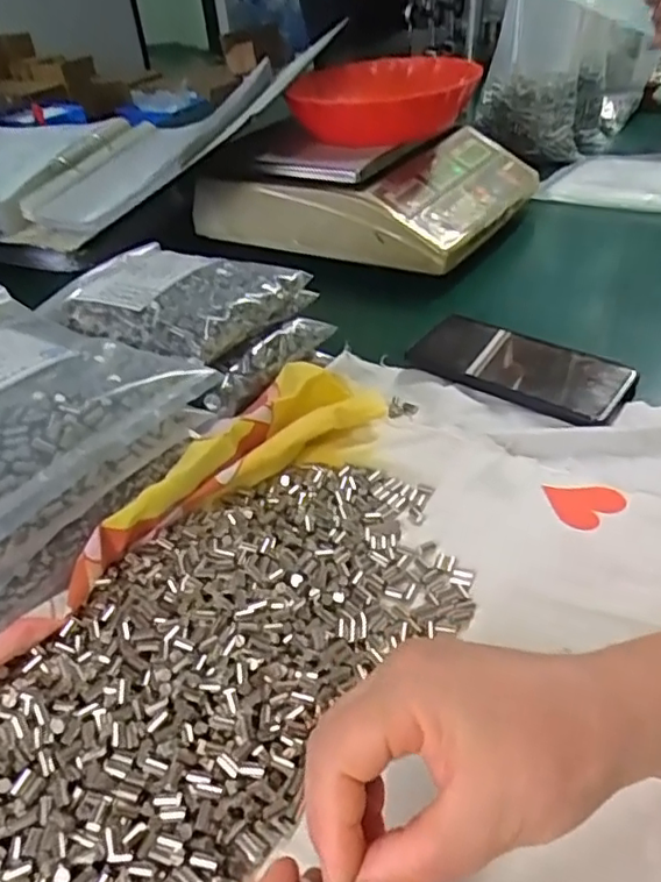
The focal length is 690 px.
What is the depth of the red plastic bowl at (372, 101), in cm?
76.5
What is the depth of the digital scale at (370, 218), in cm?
78.8
